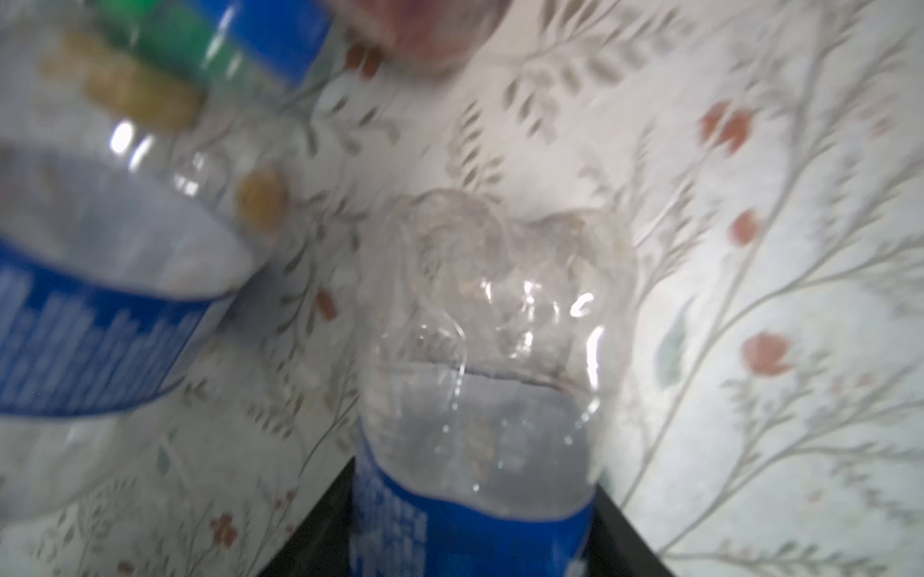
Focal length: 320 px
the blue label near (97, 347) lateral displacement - 8.4 centimeters to the left.
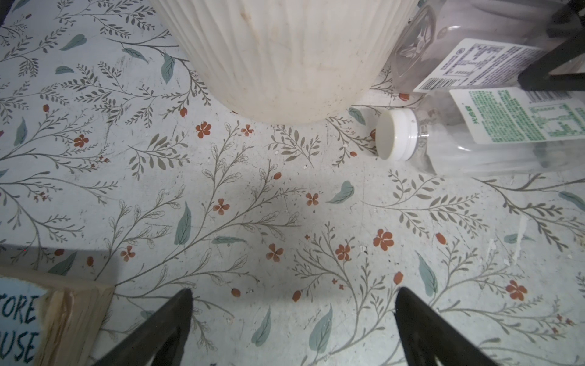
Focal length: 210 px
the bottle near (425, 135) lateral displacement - 10.6 centimeters to the right.
